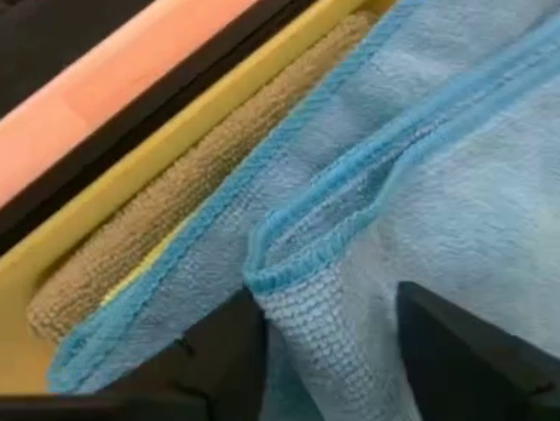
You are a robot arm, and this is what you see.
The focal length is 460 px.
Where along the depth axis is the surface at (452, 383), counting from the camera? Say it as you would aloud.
seven centimetres
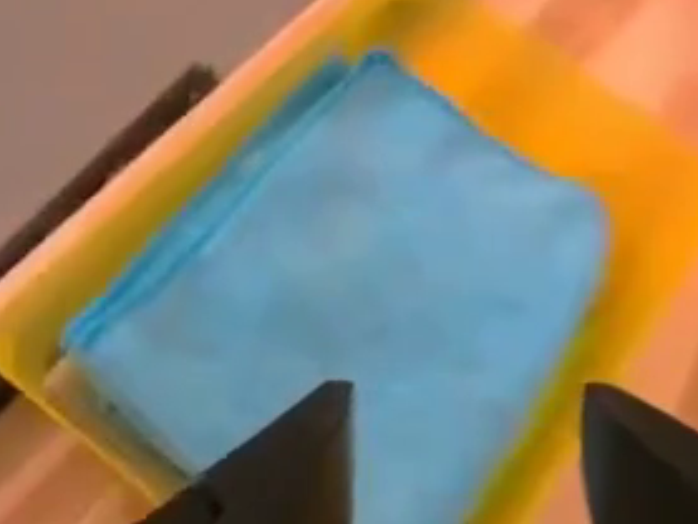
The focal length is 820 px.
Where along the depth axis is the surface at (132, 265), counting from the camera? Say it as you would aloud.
twenty-nine centimetres
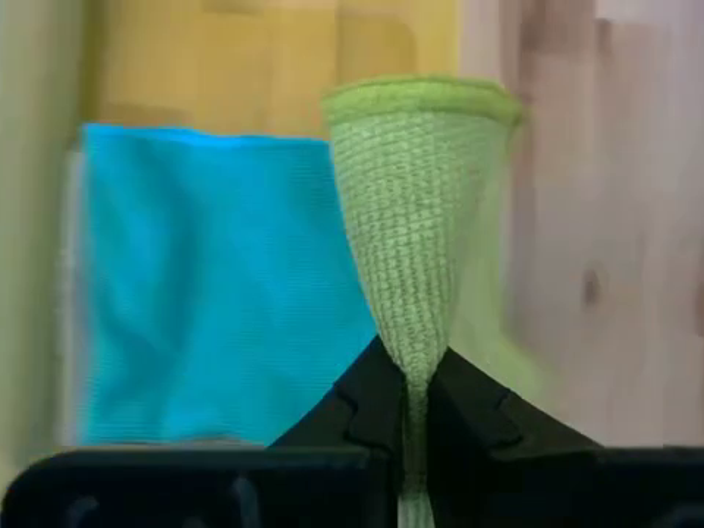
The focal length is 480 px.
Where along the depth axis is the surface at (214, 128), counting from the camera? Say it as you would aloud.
twenty-five centimetres
